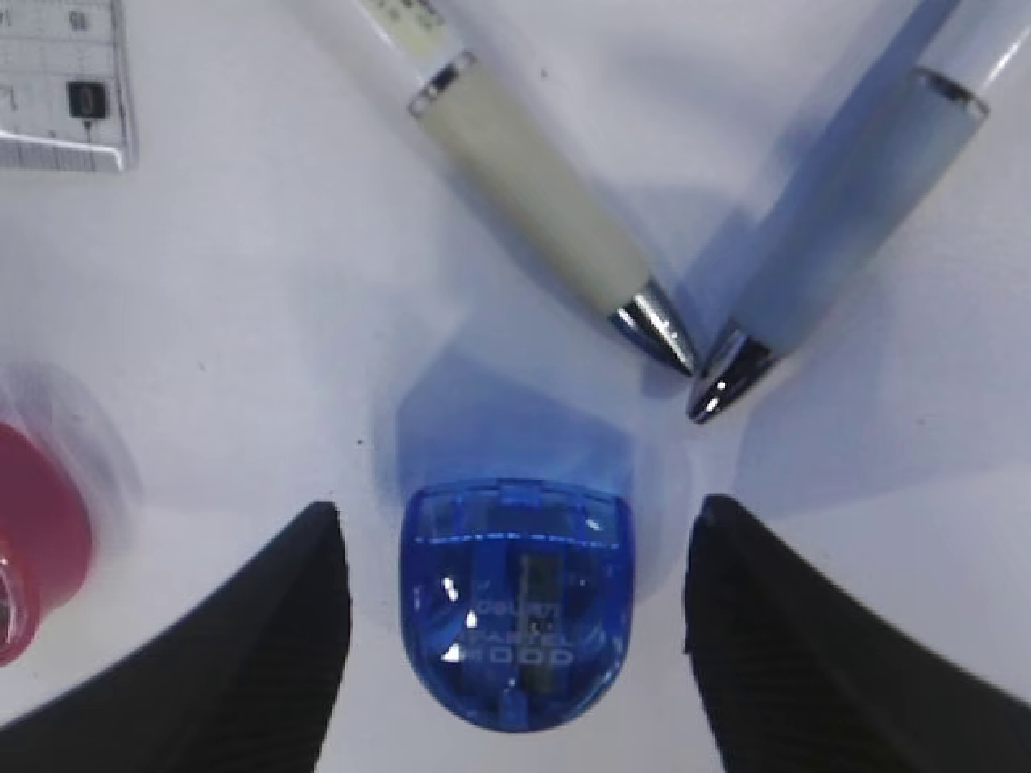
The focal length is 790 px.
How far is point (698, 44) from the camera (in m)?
0.108
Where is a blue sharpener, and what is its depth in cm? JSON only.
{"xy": [513, 604], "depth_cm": 12.1}
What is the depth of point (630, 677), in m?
0.148
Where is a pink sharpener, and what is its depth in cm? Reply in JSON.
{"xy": [33, 540], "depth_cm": 12.7}
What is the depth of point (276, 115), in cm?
11.5
